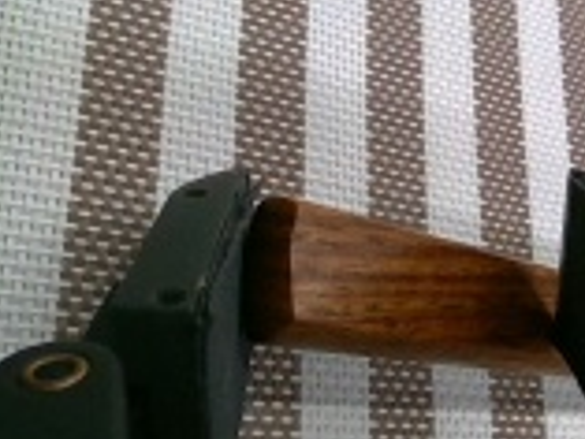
nearest to cam (the point at (x=288, y=24)|the point at (x=571, y=336)) - The point at (x=571, y=336)
nearest to cam (the brown wooden handle near (x=396, y=292)|the point at (x=553, y=120)) - The brown wooden handle near (x=396, y=292)
nearest to cam (the point at (x=20, y=325)|the point at (x=452, y=407)) - The point at (x=20, y=325)
